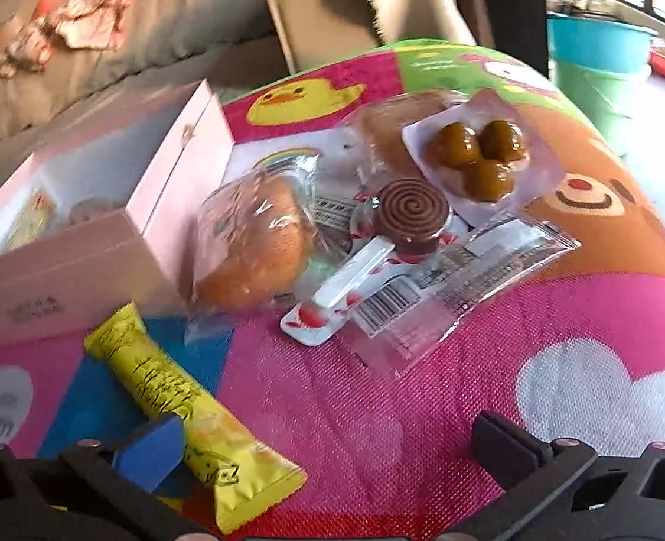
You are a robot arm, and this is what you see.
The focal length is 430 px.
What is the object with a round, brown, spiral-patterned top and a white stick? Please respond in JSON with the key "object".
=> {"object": "lollipop"}
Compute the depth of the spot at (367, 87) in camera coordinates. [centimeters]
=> 40.7
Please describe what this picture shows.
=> A robot gripper faces a colourful cartoon-patterned surface holding various snacks and packaged items, with an open box at the left and a sofa in the background.
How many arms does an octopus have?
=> Eight arms.
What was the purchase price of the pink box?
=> The photo cannot show that.
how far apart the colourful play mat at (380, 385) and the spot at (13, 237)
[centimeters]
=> 32.3
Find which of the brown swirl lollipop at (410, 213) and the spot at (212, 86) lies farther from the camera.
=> spot at (212, 86)
